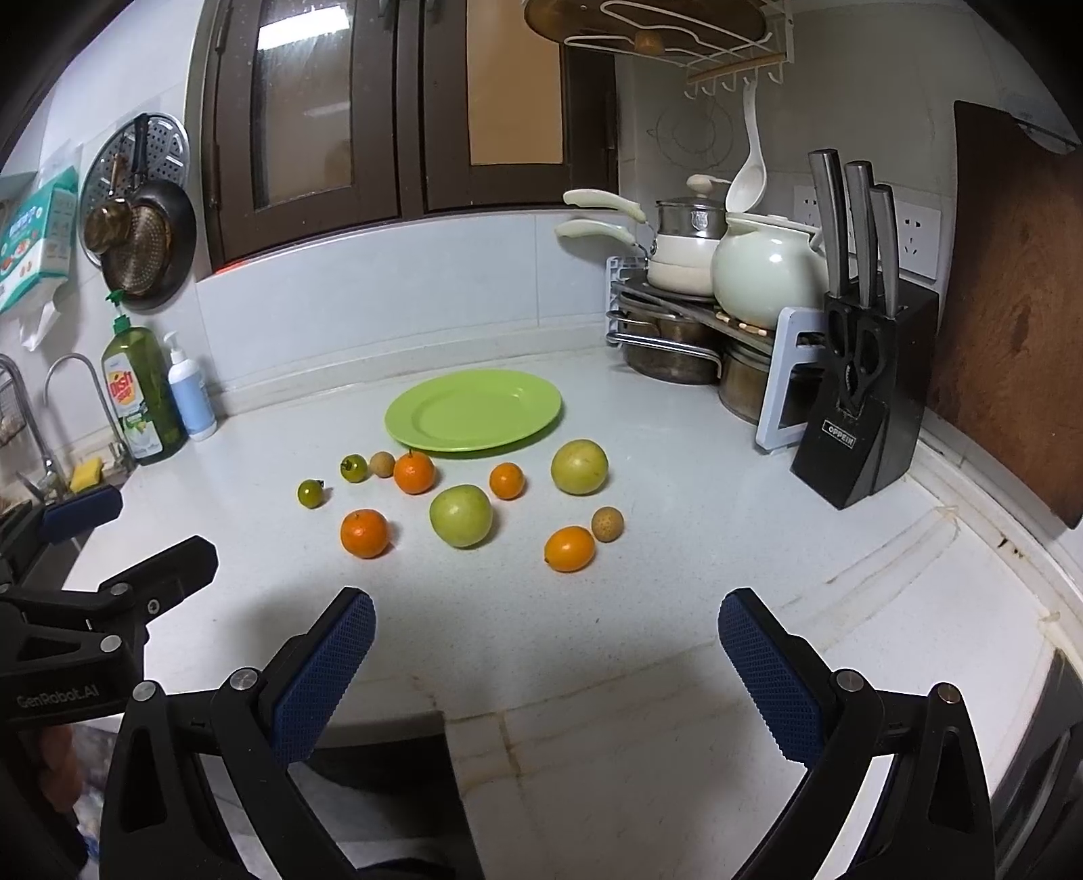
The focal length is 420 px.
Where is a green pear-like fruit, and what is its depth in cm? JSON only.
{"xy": [460, 516], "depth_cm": 31.0}
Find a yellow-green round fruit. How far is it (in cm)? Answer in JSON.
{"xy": [580, 467], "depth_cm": 36.2}
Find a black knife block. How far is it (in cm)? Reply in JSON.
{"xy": [859, 419], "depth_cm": 31.3}
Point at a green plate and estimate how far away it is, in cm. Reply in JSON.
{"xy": [473, 410], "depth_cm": 52.6}
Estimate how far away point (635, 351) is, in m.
0.616
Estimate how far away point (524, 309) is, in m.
0.683
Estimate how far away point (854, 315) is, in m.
0.265
